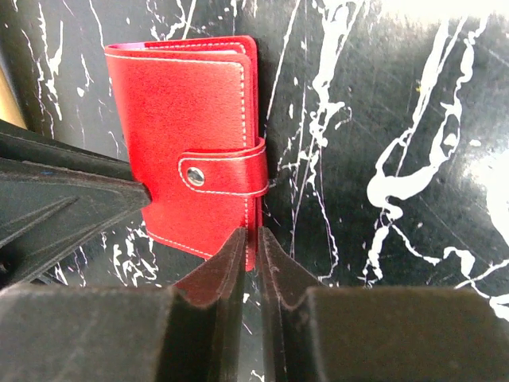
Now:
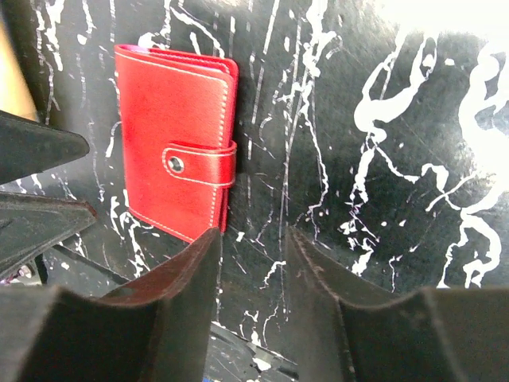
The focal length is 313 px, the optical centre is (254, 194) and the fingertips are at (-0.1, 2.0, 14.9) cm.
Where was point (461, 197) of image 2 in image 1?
[490, 285]
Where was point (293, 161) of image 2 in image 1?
[300, 230]
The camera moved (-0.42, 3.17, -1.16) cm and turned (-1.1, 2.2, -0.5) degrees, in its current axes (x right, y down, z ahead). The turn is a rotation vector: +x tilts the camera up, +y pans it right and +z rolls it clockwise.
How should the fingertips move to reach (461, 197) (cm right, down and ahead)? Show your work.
Same point in image 1: (490, 285)
Lens distortion: small
With the camera's turn undone = (490, 285) rotated by (1.1, -2.2, 0.5) degrees = (470, 278)
Disparity in y = 278 - 197 = 81 px
Pixels from centre = 278 - 194 = 84 px
Depth = (focal length * move down - pixels from centre * move ahead) / disparity = (313 * 3.17 - 84 * (-1.16)) / 81 = (992.21 - (-97.44)) / 81 = 1089.65 / 81 = 13.5 cm
Right of the camera = (x - centre x) * depth / focal length = (461 - 254) * 13.5 / 313 = 8.9 cm
Down from the camera = (y - centre y) * depth / focal length = (197 - 194) * 13.5 / 313 = 0.1 cm
Offset = (right, down, depth) - fingertips = (8.9, 0.1, 13.5) - (-0.1, 2.0, 14.9) = (9.0, -1.9, -1.4) cm
Would closing now pinch that exact spot? no
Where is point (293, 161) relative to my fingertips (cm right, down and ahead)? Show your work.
Same point in image 1: (300, 230)
Lens distortion: small
With the camera's turn undone = (300, 230) rotated by (1.1, -2.2, 0.5) degrees = (287, 224)
Disparity in y = 224 - 161 = 63 px
Pixels from centre = 224 - 194 = 30 px
Depth = (focal length * move down - pixels from centre * move ahead) / disparity = (313 * 3.17 - 30 * (-1.16)) / 63 = (992.21 - (-34.8)) / 63 = 1027.01 / 63 = 16.3 cm
Right of the camera = (x - centre x) * depth / focal length = (293 - 254) * 16.3 / 313 = 2.0 cm
Down from the camera = (y - centre y) * depth / focal length = (161 - 194) * 16.3 / 313 = -1.7 cm
Offset = (right, down, depth) - fingertips = (2.0, -1.7, 16.3) - (-0.1, 2.0, 14.9) = (2.1, -3.7, 1.4) cm
Would closing now pinch that exact spot? no
